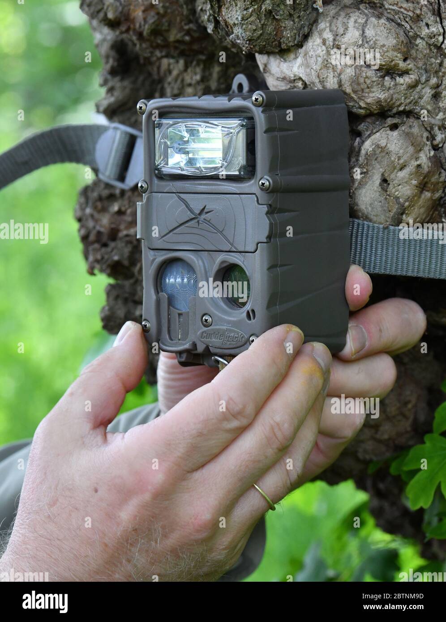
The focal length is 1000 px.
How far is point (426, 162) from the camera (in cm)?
50.2
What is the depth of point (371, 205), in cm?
50.6
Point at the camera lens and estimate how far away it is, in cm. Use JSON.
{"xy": [236, 285], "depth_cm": 47.5}
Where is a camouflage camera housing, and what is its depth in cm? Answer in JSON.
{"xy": [251, 226], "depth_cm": 46.0}
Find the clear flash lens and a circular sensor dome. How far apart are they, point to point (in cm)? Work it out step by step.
Clear flash lens: at (204, 147), depth ≈ 47.3 cm
Circular sensor dome: at (178, 283), depth ≈ 49.3 cm
Offset across the image ≈ 6.5 cm
Depth offset = 49.3 − 47.3 = 2.0 cm
Distance = √(offset across the image² + depth offset²) = √(6.5² + 2.0²) = 6.8 cm
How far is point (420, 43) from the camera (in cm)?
49.4
